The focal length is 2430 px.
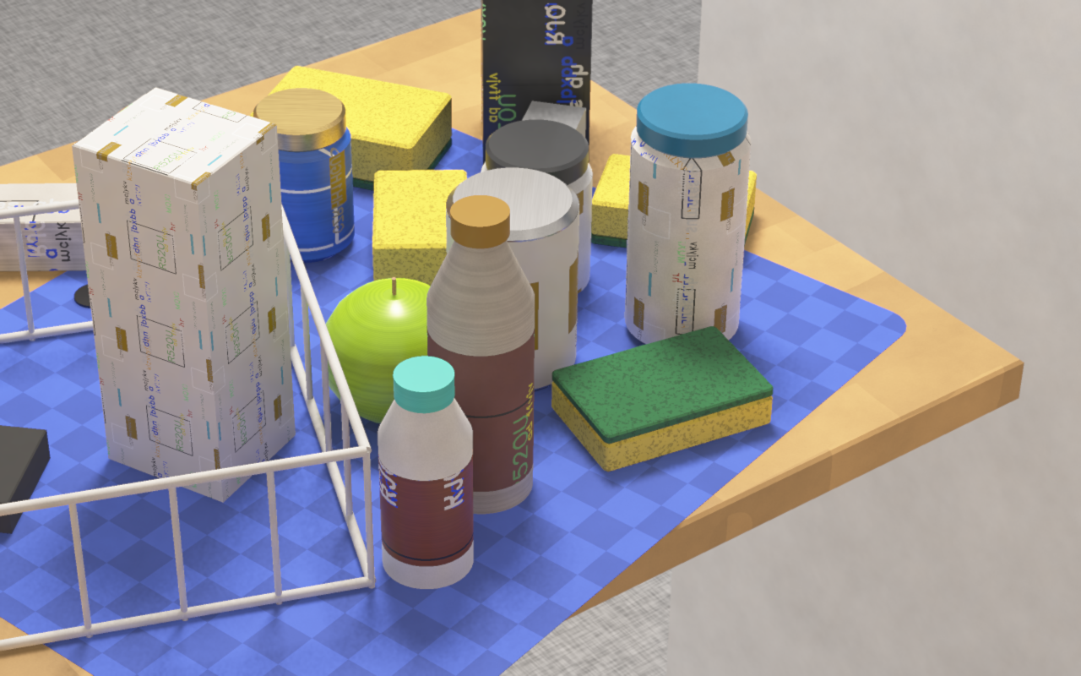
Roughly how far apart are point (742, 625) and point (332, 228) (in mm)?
845

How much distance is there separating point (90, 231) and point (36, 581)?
18.1 centimetres

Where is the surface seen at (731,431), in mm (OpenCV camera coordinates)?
(106, 52, 1346)

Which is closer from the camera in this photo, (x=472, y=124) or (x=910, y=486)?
(x=472, y=124)

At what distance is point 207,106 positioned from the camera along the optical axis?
1246mm

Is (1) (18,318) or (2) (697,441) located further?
(1) (18,318)

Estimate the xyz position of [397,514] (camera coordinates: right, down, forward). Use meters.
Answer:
(-0.072, 0.088, 1.219)

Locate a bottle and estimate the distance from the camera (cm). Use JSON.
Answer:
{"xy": [426, 478], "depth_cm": 120.1}

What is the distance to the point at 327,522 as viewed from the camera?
1.28 m

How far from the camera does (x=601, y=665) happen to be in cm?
237.3

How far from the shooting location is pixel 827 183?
1.87m

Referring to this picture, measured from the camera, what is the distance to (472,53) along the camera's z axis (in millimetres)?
1712

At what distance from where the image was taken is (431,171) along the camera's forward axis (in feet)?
4.93

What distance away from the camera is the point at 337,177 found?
1.46 m

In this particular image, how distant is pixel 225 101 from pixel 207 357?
44.6 centimetres

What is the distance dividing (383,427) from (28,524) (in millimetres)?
213

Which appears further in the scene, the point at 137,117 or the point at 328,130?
the point at 328,130

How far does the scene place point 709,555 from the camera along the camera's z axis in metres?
2.20
